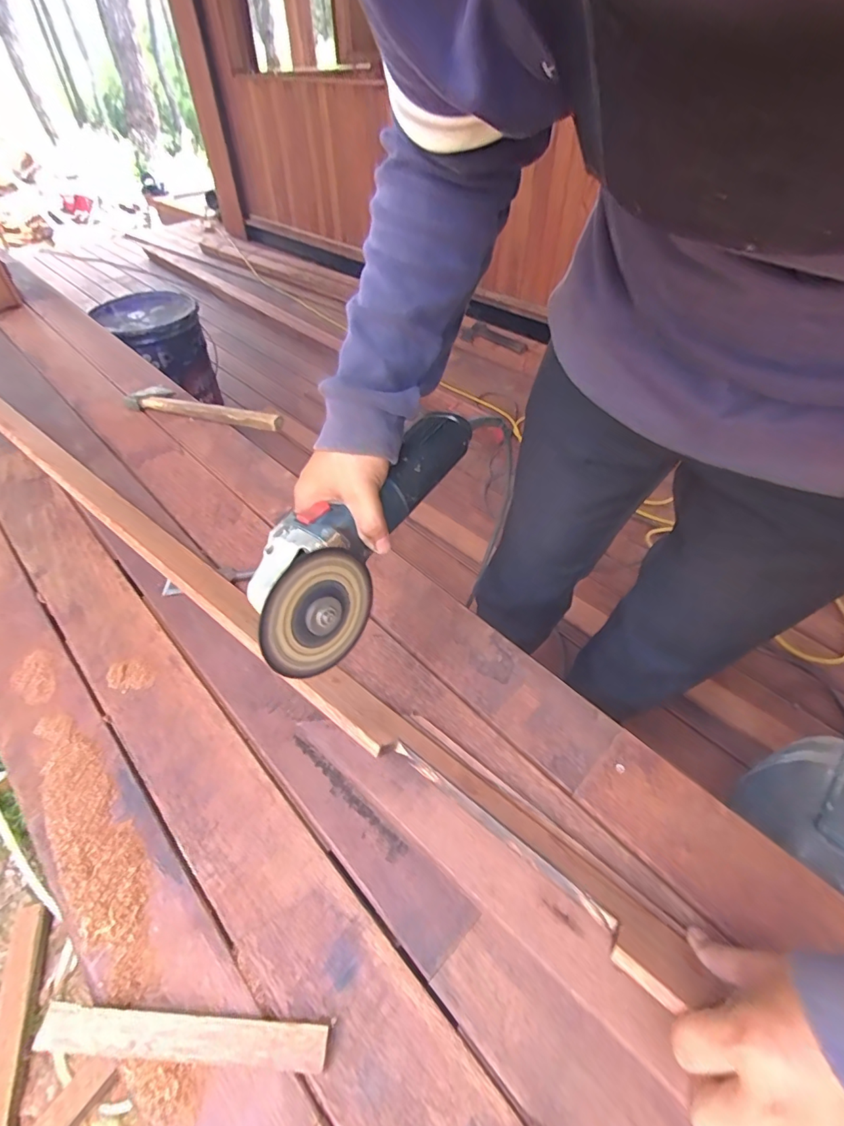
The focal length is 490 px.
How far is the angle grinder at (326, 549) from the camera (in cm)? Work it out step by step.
Edges: (433, 412), (282, 676)
Actual span ≈ 26.4 cm
Span in the image = √((433 − 282)² + (676 − 412)²) = 304 px
Depth = focal length × actual span ÷ span in the image = 490 × 26.4 ÷ 304 = 42.6 cm
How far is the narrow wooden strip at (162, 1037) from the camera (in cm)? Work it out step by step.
Edges: (40, 1026), (326, 1050)
Actual span ≈ 19.6 cm
Span in the image = √((326 − 40)² + (1050 − 1026)²) = 287 px
Depth = focal length × actual span ÷ span in the image = 490 × 19.6 ÷ 287 = 33.5 cm
